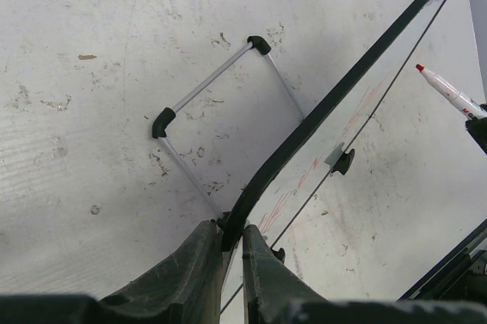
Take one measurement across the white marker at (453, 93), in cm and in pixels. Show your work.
Actual size ≈ 5.4 cm
Edges: (420, 64), (480, 118)
Apparent size = √((480 - 420)² + (118 - 64)²) = 81 px
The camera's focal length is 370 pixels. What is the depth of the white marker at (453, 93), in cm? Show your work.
Distance = focal length · actual size / apparent size = 370 · 5.4 / 81 = 24.7 cm
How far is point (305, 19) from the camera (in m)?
0.408
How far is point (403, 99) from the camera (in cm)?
52.4
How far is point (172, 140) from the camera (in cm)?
30.5
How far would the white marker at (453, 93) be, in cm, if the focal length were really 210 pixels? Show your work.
Distance = focal length · actual size / apparent size = 210 · 5.4 / 81 = 14.0 cm
